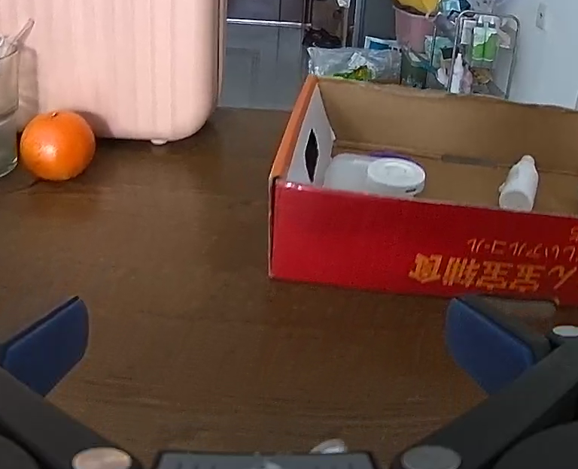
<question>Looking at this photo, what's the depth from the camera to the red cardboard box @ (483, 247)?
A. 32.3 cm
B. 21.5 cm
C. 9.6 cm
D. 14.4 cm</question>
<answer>A. 32.3 cm</answer>
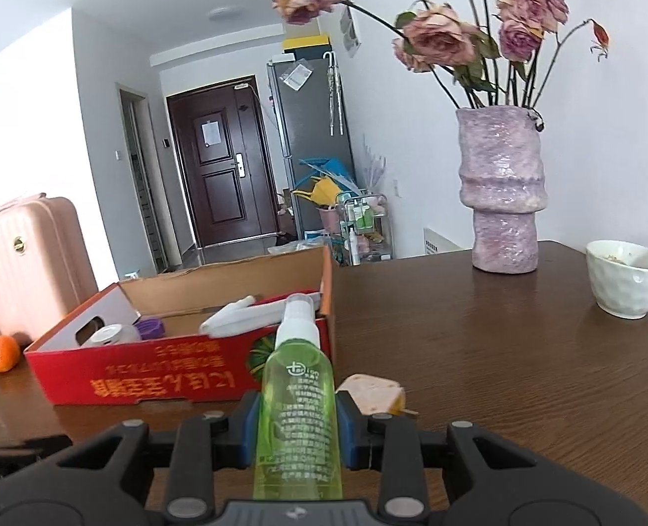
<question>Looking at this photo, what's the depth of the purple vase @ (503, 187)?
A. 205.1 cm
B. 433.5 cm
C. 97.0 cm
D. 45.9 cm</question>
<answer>D. 45.9 cm</answer>
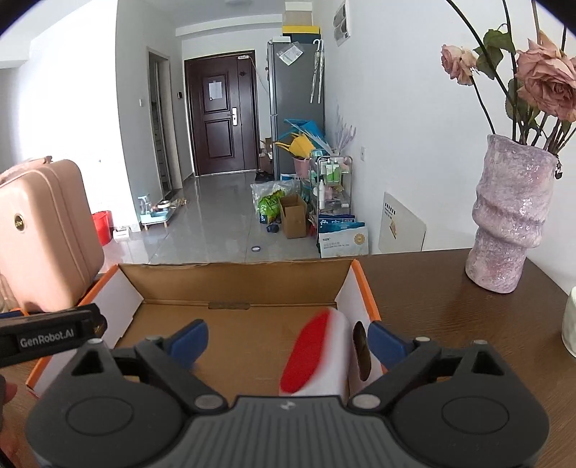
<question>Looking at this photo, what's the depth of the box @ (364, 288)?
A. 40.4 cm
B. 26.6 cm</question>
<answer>B. 26.6 cm</answer>
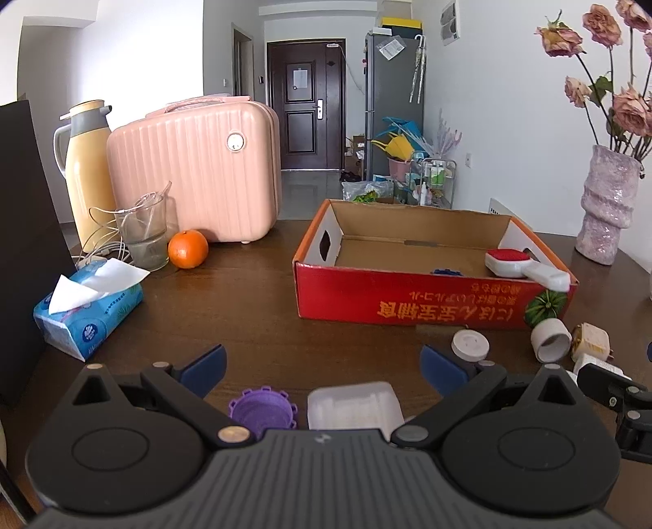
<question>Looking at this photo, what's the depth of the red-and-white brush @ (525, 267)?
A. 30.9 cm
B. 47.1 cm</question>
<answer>A. 30.9 cm</answer>
